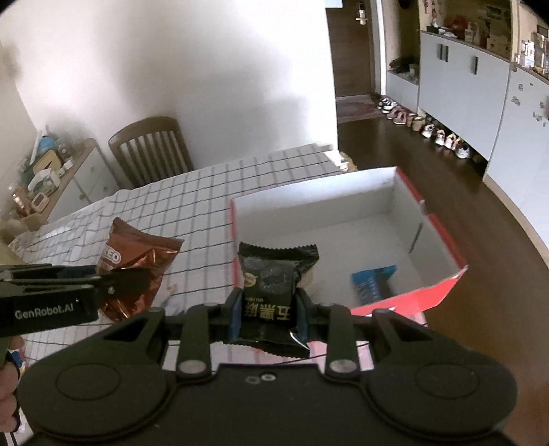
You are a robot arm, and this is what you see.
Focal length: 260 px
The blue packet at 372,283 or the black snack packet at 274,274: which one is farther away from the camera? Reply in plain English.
Of the blue packet at 372,283 and the black snack packet at 274,274, the one with the larger depth is the blue packet.
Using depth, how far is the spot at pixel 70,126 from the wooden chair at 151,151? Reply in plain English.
The vector from the spot at pixel 70,126 to the wooden chair at 151,151 has a length of 520 millimetres.
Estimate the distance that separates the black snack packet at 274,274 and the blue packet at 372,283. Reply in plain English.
In the real scene, the black snack packet at 274,274 and the blue packet at 372,283 are separated by 244 millimetres, point to point.
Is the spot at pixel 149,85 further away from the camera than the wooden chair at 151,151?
no
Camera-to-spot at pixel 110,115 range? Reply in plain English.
The spot at pixel 110,115 sits 1006 millimetres from the camera.
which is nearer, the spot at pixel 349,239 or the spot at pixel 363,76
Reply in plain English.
Comparing the spot at pixel 349,239 with the spot at pixel 363,76, the nearer to the camera is the spot at pixel 349,239.
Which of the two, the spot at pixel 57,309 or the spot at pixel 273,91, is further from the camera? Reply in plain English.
Out of the spot at pixel 57,309 and the spot at pixel 273,91, the one further from the camera is the spot at pixel 273,91.
